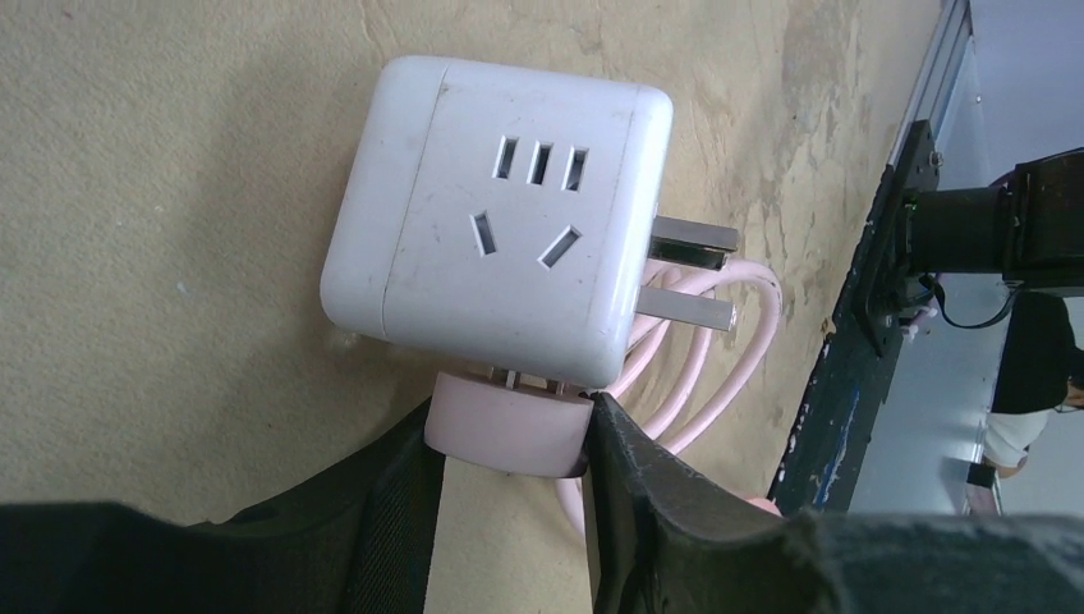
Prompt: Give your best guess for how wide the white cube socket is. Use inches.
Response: 2.2 inches

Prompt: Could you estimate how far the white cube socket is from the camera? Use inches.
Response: 3.7 inches

